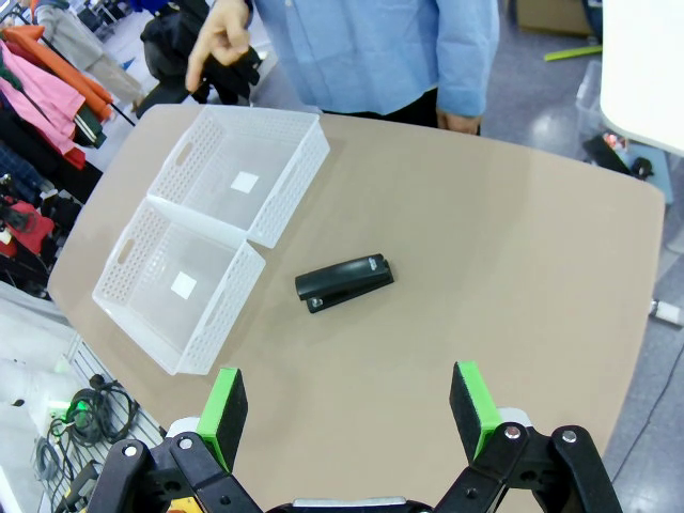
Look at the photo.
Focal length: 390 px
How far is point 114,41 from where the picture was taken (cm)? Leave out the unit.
388.8

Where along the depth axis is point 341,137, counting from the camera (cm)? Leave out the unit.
61.8

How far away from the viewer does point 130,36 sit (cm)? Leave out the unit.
365.4

